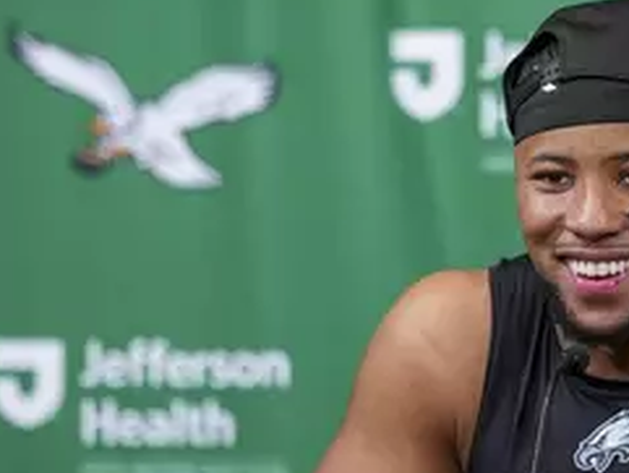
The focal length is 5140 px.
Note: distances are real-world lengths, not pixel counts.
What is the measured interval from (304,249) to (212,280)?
0.17m

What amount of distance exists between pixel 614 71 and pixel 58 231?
325 centimetres

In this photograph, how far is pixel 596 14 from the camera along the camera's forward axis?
5.44 meters

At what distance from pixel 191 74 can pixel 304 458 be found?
2.15 feet

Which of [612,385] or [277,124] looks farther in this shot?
[277,124]

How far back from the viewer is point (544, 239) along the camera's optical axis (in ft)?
17.9

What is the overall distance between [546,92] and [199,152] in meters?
3.04

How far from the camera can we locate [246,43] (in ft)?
27.5

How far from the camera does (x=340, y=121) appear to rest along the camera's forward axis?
8.33 metres

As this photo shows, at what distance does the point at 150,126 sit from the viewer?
27.7 ft

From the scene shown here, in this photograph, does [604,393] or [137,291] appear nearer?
[604,393]

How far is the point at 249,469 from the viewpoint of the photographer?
327 inches

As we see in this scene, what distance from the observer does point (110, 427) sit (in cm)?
839

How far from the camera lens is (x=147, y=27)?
8463mm

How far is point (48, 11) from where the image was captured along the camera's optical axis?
852 centimetres

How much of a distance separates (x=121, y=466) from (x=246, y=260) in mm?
393

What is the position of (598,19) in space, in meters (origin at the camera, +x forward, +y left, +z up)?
(5.41, -0.30, 0.23)

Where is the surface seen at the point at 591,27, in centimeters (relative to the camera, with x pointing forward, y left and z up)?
(540, -29, 22)

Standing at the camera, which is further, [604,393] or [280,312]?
[280,312]

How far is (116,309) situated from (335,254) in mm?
387

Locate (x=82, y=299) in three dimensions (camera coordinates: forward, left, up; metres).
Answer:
(8.46, 0.38, -0.10)
